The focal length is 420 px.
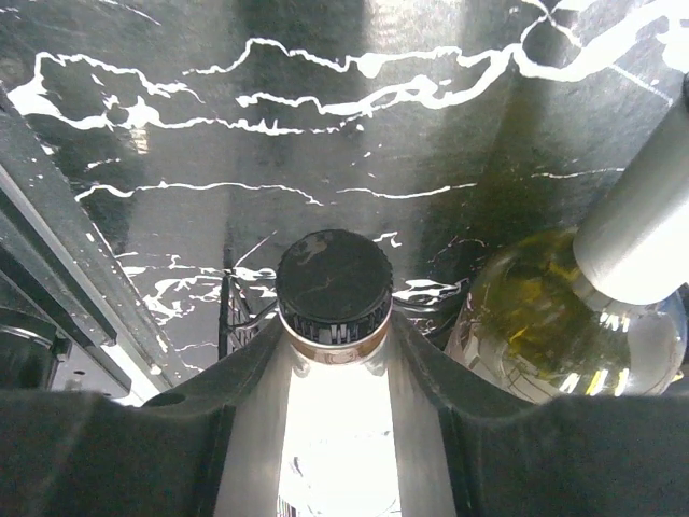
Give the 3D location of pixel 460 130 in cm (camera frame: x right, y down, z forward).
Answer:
(3.9, -4.5, 14.4)

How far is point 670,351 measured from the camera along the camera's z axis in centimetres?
13.8

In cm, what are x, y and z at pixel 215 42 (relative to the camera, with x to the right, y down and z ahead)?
(-3.5, -5.9, 11.2)

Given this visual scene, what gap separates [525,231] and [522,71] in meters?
0.085

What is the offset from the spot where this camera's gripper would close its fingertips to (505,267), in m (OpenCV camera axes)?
(0.060, -0.018, 0.004)

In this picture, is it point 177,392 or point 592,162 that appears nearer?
point 177,392

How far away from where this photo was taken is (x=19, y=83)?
0.377ft

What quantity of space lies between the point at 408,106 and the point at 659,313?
0.333 ft

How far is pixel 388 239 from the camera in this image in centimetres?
19.0

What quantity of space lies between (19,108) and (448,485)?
0.146 meters

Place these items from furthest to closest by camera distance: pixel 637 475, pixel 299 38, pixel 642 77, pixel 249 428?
pixel 642 77
pixel 299 38
pixel 249 428
pixel 637 475

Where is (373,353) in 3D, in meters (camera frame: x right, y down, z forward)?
(0.008, 0.027, 0.124)

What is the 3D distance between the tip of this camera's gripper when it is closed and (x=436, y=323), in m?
0.130

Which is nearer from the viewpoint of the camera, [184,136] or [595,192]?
[184,136]

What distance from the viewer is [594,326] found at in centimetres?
13.1

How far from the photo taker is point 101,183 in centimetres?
14.6

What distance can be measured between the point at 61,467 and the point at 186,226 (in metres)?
0.148

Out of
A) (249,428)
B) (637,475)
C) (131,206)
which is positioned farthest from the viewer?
(131,206)

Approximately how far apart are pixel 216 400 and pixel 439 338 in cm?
22.7

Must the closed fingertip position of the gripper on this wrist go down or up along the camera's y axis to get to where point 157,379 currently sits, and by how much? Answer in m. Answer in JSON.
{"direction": "down", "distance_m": 0.066}

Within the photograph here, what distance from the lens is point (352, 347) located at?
4.51 inches

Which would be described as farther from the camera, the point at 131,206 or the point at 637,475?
the point at 131,206

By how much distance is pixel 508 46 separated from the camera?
0.121 meters

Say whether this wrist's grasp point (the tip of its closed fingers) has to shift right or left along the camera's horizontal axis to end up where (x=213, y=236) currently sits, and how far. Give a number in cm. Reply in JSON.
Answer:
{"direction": "left", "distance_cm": 5.3}

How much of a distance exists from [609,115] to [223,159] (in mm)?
135

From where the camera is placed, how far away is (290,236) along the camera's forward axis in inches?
7.12

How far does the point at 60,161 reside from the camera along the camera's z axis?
137 mm
